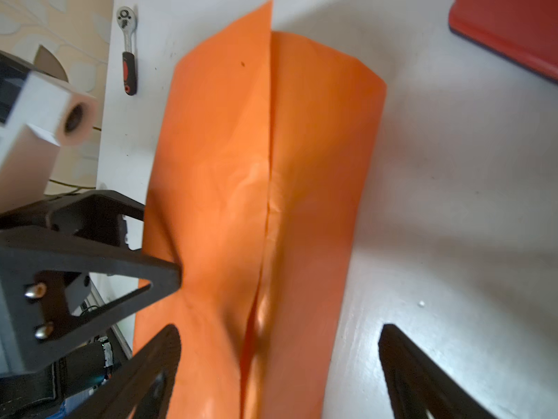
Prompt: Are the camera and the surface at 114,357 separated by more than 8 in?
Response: yes

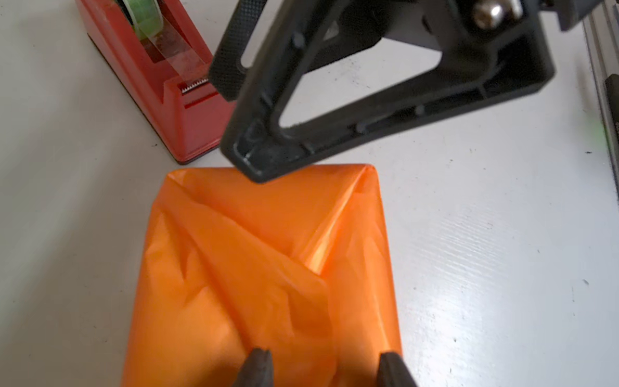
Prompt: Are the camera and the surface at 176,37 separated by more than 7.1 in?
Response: yes

